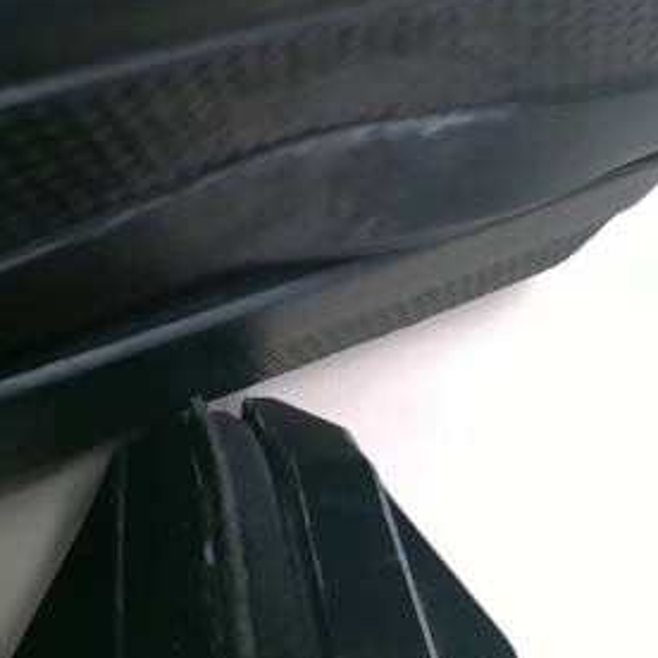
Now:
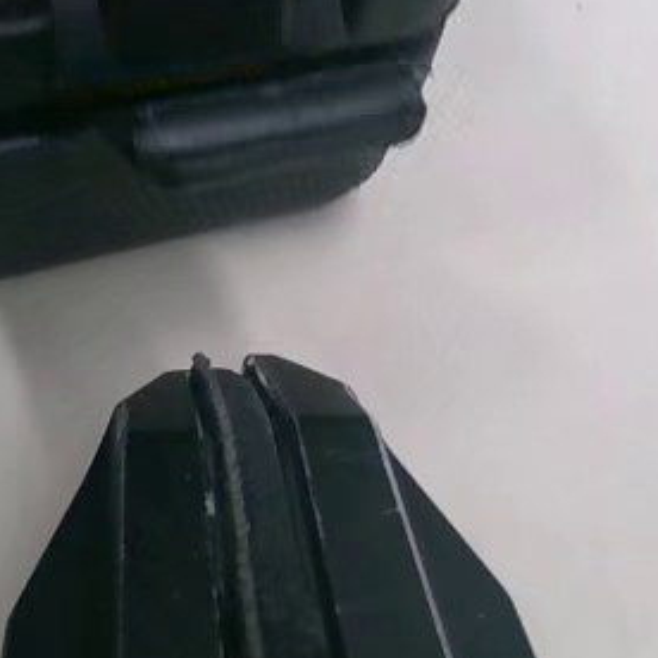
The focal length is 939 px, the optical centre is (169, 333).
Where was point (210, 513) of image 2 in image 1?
on the gripper
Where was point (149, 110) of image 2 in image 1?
moved
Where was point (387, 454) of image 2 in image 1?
on the gripper
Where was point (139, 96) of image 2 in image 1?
moved
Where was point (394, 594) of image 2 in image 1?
on the gripper
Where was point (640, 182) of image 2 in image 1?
out of view
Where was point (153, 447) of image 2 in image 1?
on the gripper
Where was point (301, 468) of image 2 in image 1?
on the gripper
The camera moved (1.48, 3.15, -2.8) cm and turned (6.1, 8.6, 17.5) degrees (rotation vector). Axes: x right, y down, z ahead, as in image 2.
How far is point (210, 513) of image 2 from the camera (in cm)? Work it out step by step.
Same point in image 1: it moves with the camera, so can't triangulate
Estimated depth ~ 6.6 cm
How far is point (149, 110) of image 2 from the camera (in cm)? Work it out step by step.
Same point in image 1: it moved, so can't triangulate
Estimated depth ~ 8.5 cm
